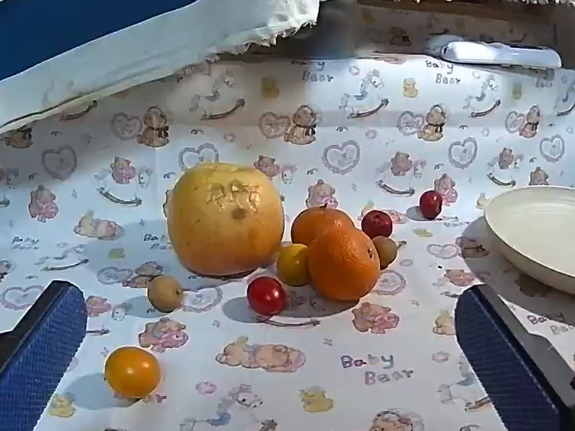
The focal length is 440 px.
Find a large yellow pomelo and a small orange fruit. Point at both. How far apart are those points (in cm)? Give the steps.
Large yellow pomelo: at (224, 211), depth ≈ 28.5 cm
Small orange fruit: at (342, 256), depth ≈ 26.4 cm
Gap in the image plane ≈ 7.9 cm
Depth gap = 28.5 - 26.4 = 2.1 cm
Straight-line distance = √(gap in the image plane² + depth gap²) = √(7.9² + 2.1²) = 8.2 cm
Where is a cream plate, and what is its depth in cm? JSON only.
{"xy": [568, 237], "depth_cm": 32.2}
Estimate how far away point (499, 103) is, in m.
0.408
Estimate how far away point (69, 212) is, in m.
0.373
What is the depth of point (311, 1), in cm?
28.3
